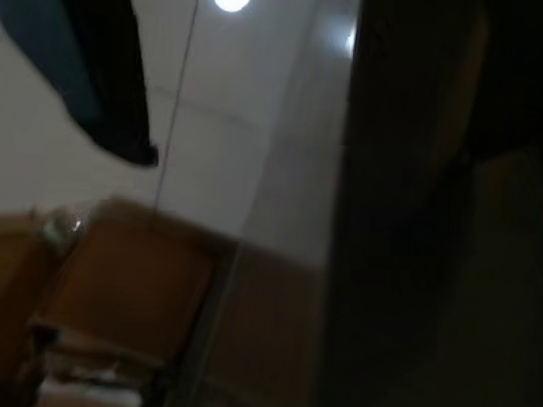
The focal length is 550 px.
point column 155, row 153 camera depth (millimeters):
104
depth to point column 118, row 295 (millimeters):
908
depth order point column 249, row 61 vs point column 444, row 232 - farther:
point column 249, row 61
